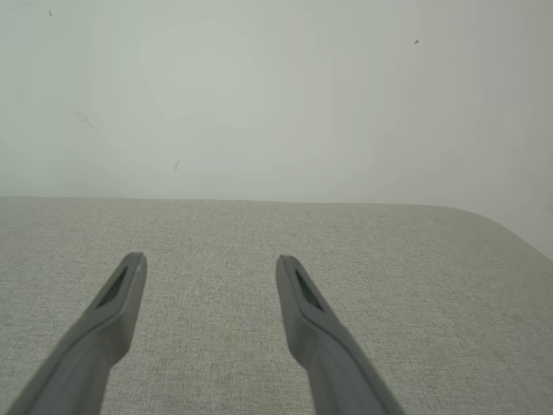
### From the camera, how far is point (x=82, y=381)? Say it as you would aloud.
Six centimetres

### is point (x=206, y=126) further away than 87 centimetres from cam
Nope

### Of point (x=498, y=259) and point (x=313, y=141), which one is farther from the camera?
Point (x=313, y=141)

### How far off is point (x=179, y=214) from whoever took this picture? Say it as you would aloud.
Thirty-seven centimetres

